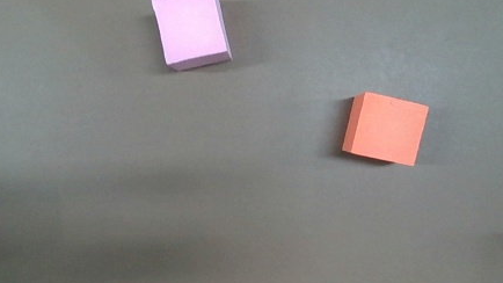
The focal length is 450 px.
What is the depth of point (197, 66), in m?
0.48
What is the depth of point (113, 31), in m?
0.48
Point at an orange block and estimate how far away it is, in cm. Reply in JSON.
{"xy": [385, 125], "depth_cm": 42.4}
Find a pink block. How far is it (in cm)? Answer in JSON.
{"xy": [189, 15], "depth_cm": 41.6}
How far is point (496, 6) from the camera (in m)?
0.46
